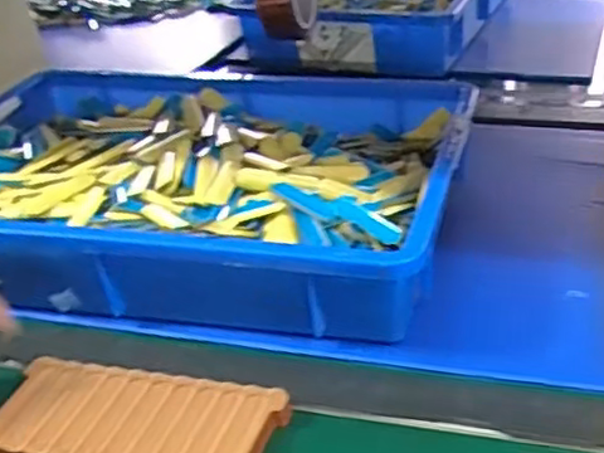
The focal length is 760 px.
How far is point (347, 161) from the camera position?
0.586 meters

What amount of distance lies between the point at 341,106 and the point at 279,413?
1.115ft

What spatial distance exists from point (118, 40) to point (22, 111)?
528mm

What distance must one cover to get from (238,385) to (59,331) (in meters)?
0.172

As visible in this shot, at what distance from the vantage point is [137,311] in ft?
1.829

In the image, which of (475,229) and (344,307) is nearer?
(344,307)

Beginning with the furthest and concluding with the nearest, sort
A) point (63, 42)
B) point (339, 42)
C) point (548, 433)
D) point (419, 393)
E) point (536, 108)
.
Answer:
1. point (63, 42)
2. point (339, 42)
3. point (536, 108)
4. point (419, 393)
5. point (548, 433)

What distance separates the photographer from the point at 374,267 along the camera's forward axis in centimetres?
45.9

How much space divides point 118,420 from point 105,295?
0.121m

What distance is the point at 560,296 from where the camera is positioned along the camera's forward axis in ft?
1.721

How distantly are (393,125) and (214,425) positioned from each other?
0.357 m

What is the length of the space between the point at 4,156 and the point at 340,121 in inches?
11.31

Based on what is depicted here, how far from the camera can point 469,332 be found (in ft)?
1.662

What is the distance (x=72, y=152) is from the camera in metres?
0.664

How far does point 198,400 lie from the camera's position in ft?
1.508

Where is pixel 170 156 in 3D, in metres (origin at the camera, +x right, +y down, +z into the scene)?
(-0.100, -0.053, 0.621)

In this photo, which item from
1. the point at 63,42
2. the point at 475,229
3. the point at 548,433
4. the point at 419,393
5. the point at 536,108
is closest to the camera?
the point at 548,433

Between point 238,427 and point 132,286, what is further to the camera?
point 132,286

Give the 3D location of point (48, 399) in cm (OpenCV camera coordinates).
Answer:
(-15.3, 10.7, 48.0)

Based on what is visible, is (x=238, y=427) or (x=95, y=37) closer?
(x=238, y=427)

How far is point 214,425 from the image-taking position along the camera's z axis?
44.1 cm

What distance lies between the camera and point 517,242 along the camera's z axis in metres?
0.604

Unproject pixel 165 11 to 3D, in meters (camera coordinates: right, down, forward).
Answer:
(-0.213, -0.342, 1.305)
